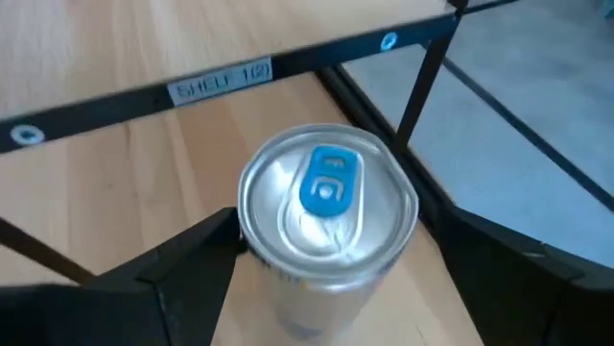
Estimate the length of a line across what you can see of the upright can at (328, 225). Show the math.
Actual size ≈ 5.3 cm
Endpoints: (255, 255), (414, 191)
Size in the image = √((414 − 255)² + (255 − 191)²) = 171 px
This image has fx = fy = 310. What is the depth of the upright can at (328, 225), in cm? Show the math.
Distance from the camera = focal length × actual size ÷ size in the image = 310 × 5.3 ÷ 171 = 9.6 cm
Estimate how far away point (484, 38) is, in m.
1.853
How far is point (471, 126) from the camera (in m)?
1.408
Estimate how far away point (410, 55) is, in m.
1.758
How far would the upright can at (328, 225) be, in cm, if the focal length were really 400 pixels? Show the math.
Distance from the camera = focal length × actual size ÷ size in the image = 400 × 5.3 ÷ 171 = 12.4 cm
